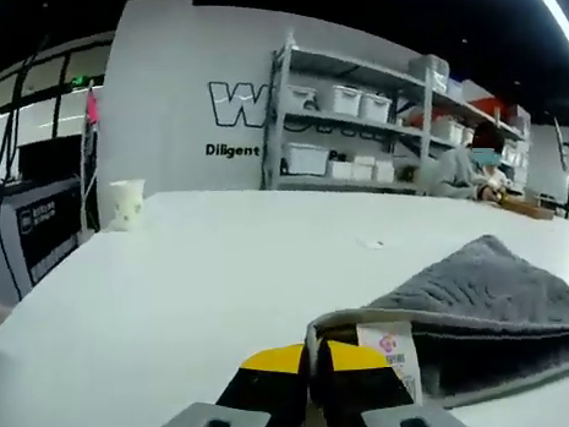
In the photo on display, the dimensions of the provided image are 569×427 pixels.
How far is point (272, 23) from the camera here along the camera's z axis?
2.259 meters

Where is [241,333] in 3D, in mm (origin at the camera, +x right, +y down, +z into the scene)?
(-34, 90, 180)

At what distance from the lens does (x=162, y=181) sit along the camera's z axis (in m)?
2.307

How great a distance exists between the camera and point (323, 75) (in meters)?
2.490

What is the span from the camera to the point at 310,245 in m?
0.383

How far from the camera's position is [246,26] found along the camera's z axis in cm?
218.5

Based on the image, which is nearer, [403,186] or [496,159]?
[496,159]

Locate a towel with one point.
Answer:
(488,315)

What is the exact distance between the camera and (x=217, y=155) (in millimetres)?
2459

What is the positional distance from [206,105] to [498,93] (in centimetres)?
490.6

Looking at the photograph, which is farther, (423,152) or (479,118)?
(479,118)

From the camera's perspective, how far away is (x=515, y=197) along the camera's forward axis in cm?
106.2

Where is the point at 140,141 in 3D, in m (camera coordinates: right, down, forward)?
(-1.372, -0.689, 2.111)

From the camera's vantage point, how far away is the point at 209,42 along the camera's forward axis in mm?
2119

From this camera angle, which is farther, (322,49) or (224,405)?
(322,49)

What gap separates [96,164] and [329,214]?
7.449ft

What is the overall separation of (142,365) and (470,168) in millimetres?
1791

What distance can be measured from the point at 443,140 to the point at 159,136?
294.8 centimetres
